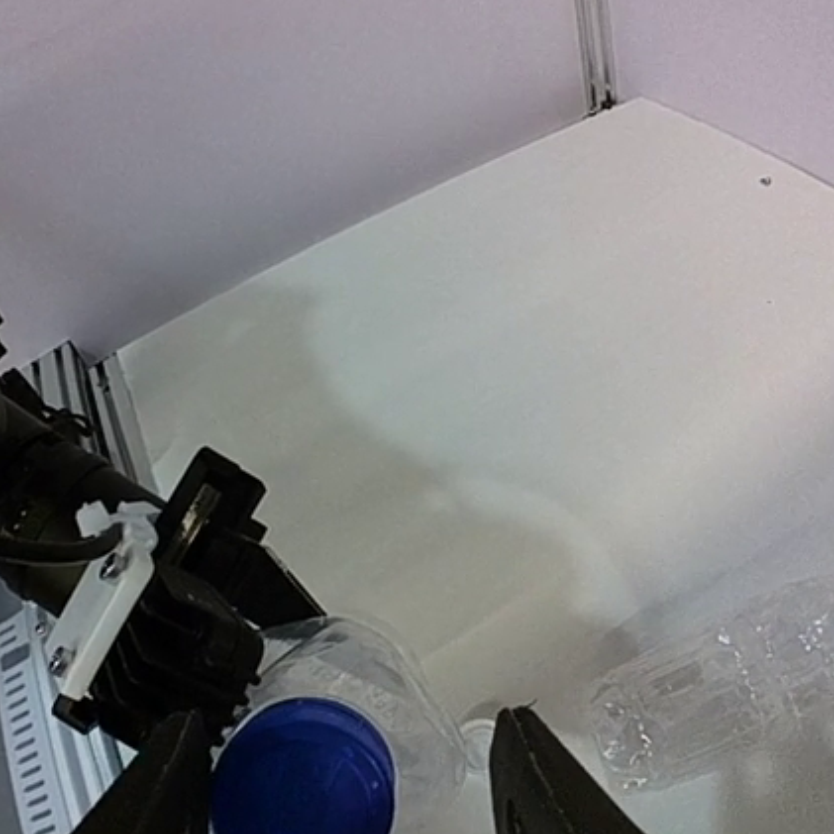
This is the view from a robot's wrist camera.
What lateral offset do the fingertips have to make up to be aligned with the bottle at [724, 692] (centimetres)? 20.3 centimetres to the right.
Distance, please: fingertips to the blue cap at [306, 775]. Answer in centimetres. About 0.9 centimetres.
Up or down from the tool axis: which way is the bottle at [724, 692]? Down.
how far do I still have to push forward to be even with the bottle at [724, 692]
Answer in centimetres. About 14.0 centimetres.
